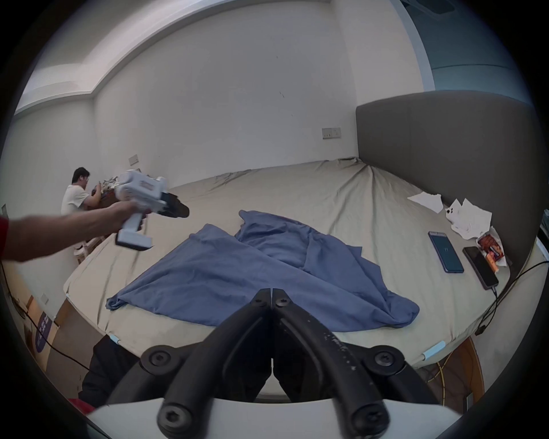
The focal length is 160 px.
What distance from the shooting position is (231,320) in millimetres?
68

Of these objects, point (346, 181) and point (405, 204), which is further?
point (346, 181)

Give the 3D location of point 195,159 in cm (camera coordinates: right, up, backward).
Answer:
(-78.6, 59.7, -141.6)

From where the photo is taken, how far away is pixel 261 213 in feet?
1.944

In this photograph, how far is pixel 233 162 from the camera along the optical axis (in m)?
1.435

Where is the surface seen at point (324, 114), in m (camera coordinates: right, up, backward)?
(0.437, 0.925, -1.189)

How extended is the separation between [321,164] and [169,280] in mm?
1289

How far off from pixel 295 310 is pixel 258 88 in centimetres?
156.6

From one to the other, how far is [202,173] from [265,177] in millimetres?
764

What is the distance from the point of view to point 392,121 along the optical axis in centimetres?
67.8

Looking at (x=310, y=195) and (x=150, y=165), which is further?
(x=150, y=165)

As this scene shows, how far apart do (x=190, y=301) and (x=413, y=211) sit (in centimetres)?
75.4

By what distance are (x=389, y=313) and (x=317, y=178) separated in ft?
2.778

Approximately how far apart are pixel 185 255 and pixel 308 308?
1.297 ft

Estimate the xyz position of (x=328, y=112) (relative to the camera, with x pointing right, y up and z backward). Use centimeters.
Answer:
(47.0, 94.6, -117.5)

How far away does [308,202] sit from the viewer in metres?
0.660

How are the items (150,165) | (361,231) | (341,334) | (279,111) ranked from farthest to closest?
(150,165)
(279,111)
(361,231)
(341,334)

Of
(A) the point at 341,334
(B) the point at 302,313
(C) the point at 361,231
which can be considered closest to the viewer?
(B) the point at 302,313

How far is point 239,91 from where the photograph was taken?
1.106m

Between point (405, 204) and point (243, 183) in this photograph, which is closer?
point (405, 204)

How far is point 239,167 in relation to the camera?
4.787 feet

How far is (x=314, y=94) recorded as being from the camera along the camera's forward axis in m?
1.102

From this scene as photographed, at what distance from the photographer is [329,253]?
373 mm
